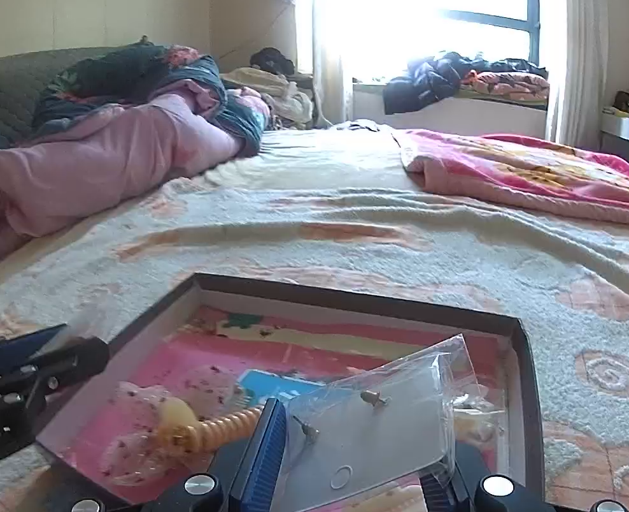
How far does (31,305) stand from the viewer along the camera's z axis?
0.43 m

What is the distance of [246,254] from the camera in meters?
0.51

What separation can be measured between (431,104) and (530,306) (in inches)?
98.05

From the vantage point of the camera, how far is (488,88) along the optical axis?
93.46 inches

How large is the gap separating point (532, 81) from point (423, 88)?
0.80 metres

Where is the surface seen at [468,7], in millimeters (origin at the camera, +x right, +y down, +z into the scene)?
(1212, -2155, 2627)

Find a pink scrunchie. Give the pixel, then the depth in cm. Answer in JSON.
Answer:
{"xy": [142, 438], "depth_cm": 19.4}

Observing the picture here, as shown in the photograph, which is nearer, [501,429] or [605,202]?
[501,429]

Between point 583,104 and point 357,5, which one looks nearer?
point 583,104

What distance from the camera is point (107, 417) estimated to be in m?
0.24

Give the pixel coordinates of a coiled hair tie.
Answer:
[218, 431]

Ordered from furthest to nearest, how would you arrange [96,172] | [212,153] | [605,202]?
1. [212,153]
2. [96,172]
3. [605,202]

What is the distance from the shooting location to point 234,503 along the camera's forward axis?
0.227 ft

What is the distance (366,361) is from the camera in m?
0.29

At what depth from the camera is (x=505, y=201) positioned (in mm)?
633

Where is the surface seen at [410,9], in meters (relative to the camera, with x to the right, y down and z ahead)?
(0.733, -2.083, 2.724)

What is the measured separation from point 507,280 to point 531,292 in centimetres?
3.4

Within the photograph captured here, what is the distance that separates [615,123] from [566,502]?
2.81 metres

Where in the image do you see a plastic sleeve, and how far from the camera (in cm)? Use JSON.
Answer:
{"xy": [384, 444], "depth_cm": 8.6}

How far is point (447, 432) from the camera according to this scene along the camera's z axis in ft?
0.26
